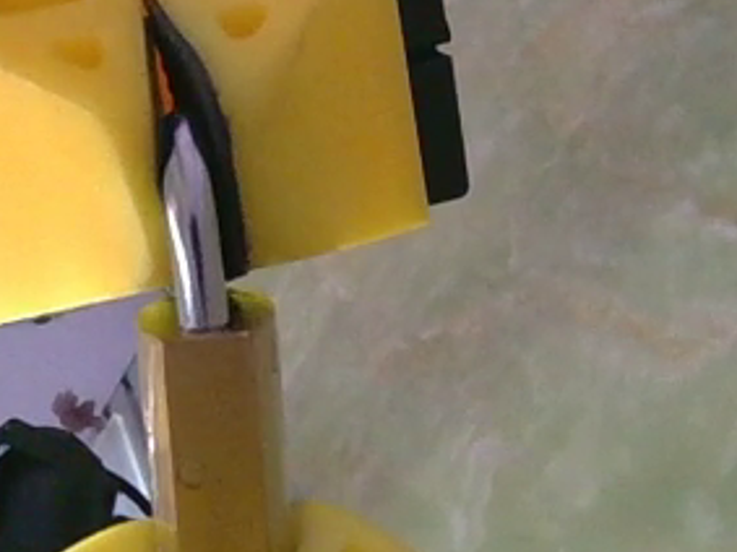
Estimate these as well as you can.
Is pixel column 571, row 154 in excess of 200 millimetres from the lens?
yep

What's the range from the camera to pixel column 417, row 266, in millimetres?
Somewhere near 511 millimetres.

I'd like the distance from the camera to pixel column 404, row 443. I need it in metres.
Estimated at 0.456 metres.

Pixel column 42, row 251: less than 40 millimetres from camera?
nope

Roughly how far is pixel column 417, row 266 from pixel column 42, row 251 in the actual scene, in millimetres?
Best guess: 428 millimetres.

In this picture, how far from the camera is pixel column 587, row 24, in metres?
It's 0.477 metres away.

